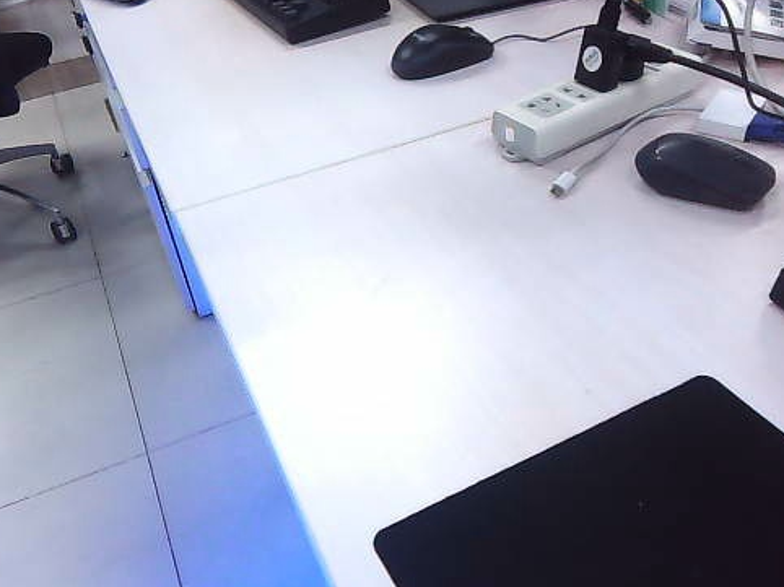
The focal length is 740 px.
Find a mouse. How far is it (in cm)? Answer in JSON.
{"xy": [705, 169], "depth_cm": 54.4}
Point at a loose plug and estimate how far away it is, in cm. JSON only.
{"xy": [570, 181], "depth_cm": 58.5}
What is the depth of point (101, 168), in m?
2.308
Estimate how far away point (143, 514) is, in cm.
133.1
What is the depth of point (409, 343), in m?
0.475
